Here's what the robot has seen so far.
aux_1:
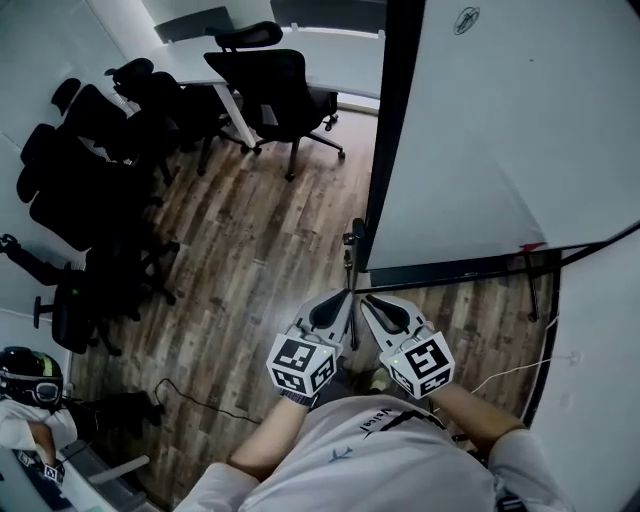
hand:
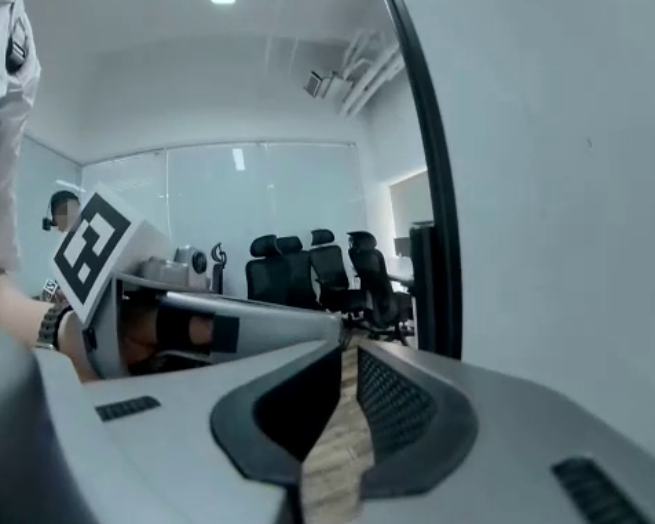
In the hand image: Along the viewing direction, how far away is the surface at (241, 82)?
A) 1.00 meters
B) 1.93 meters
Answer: B
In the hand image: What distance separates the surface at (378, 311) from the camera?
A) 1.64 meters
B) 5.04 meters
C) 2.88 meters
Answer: A
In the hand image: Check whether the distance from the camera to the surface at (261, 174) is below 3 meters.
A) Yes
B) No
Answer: A
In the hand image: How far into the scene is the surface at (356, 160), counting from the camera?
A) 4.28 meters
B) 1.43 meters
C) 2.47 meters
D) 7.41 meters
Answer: C
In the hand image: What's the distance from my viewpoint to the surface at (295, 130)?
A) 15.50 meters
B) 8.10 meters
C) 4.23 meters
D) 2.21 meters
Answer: D
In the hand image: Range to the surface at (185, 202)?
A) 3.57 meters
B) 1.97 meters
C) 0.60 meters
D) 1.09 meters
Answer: B
